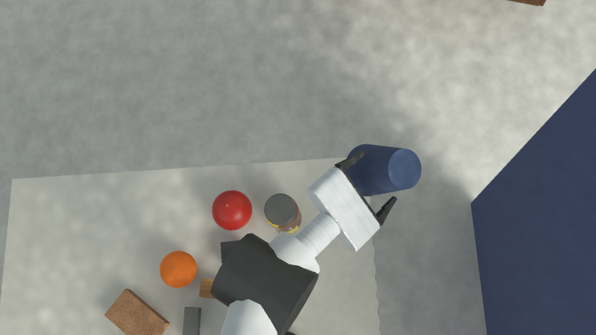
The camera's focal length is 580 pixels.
distance from camera to the point at [324, 175]	0.86m
viewer distance to the cup near [384, 169]	0.86m
the jar near [283, 213] range from camera	1.06m
farther of the point at [448, 90] and the box near [136, 316]	The point at [448, 90]
